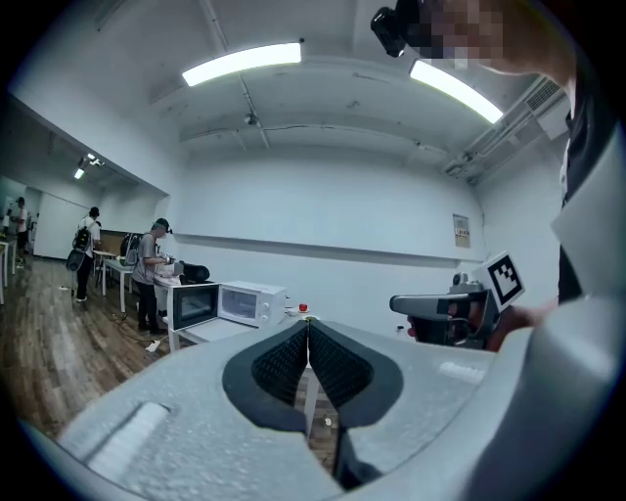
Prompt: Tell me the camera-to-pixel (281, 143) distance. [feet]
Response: The depth is 7.1 feet.

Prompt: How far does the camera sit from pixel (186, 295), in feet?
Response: Depth: 2.2 feet.

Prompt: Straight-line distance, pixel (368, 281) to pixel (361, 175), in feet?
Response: They're about 5.1 feet apart.

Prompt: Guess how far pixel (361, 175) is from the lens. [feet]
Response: I'd estimate 6.7 feet.

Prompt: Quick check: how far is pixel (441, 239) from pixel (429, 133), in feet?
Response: Roughly 5.6 feet in a straight line.

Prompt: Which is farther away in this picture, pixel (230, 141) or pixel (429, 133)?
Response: Pixel (230, 141) is further away.

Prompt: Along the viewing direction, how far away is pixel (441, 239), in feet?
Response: That's 6.1 feet.

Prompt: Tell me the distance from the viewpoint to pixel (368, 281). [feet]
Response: It's 6.4 feet away.

